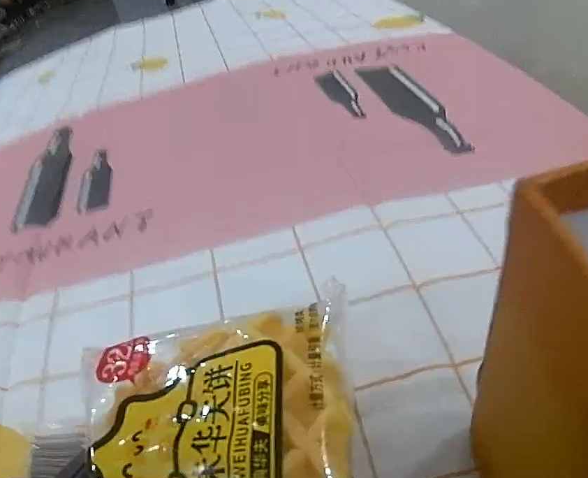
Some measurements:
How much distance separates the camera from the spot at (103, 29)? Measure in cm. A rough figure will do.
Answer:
Roughly 273 cm.
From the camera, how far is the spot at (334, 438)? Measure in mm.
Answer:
Roughly 96 mm.
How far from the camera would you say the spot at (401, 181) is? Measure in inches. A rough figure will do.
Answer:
Roughly 13 in.
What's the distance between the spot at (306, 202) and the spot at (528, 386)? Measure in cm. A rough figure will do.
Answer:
Roughly 21 cm.
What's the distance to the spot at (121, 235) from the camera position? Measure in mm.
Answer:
Roughly 325 mm.
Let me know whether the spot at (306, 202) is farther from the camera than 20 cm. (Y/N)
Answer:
Y.
